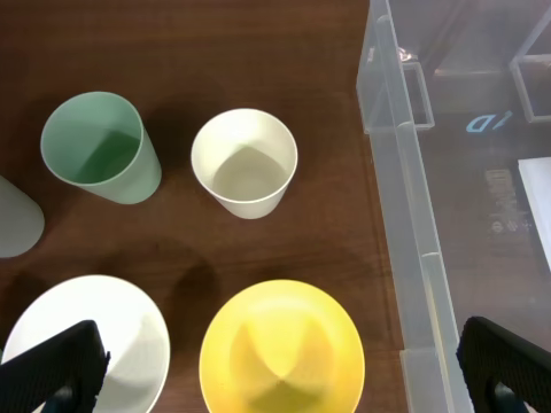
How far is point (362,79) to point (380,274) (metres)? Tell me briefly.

The distance of point (362,79) from point (380,274) is about 0.184 meters.

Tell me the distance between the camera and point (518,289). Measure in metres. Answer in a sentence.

As far as I can tell, point (518,289) is 0.324 meters from the camera.

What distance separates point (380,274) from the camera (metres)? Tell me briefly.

The distance between the lens and point (380,274) is 0.331 meters.

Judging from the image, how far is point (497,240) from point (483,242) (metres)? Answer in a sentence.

Measured in 3D, the distance from point (497,240) to point (483,242) is 0.013 meters.

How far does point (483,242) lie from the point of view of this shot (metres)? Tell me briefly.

The image puts point (483,242) at a depth of 0.337 meters.

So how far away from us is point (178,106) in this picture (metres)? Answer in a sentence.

The estimated depth of point (178,106) from the camera is 0.383 meters.

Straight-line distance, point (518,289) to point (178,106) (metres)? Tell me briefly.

Point (518,289) and point (178,106) are 0.367 meters apart.

